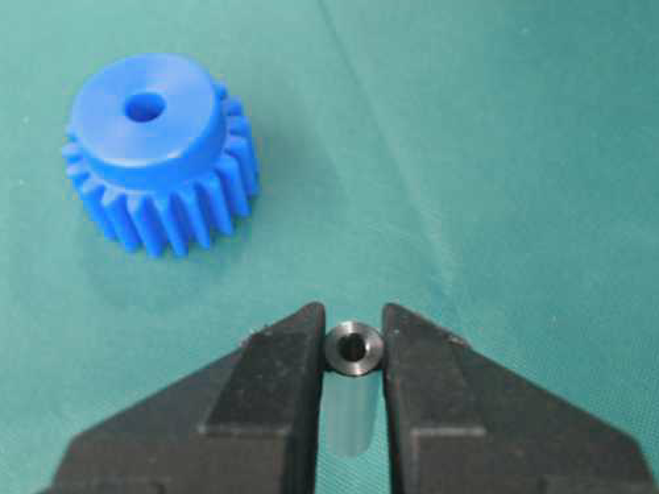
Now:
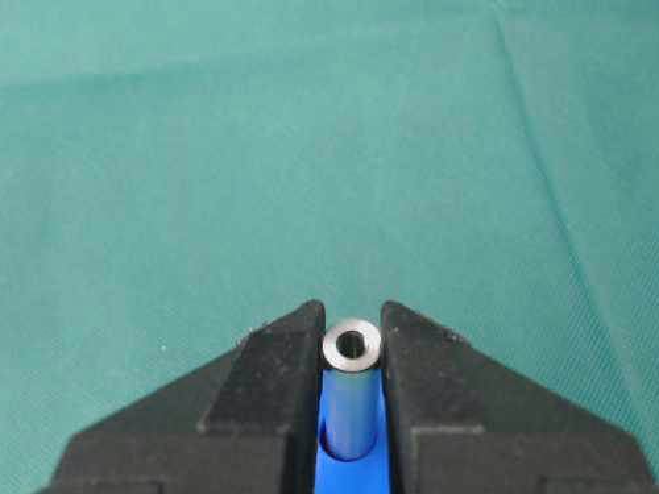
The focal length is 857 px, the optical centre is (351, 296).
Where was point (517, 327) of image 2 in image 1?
[291, 75]
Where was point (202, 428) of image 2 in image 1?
on the gripper
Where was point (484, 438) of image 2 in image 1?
on the gripper
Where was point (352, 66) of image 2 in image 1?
out of view
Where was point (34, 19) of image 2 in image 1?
out of view
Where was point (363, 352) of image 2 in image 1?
moved
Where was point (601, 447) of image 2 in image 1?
on the gripper
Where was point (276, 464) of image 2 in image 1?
on the gripper
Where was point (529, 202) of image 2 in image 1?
out of view
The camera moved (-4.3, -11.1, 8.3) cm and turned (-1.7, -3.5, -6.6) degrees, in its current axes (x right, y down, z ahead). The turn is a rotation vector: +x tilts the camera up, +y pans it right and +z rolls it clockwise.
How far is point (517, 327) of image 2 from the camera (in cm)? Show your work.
In image 1: (291, 75)
Lens distortion: small
With the camera's turn undone = (291, 75) rotated by (1.7, 3.5, 6.6) degrees = (370, 46)
Shift in y = 46 - 327 = -281 px
Pixels from centre = 46 - 296 = -250 px
Depth = (focal length * move down - pixels from centre * move ahead) / shift = (857 * (-11.1) - (-250) * 8.3) / (-281) = (-9512.7 - (-2075)) / (-281) = -7437.7 / (-281) = 26.5 cm
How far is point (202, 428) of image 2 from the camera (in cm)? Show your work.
In image 1: it moves with the camera, so can't triangulate
Estimated depth ≈ 9.7 cm
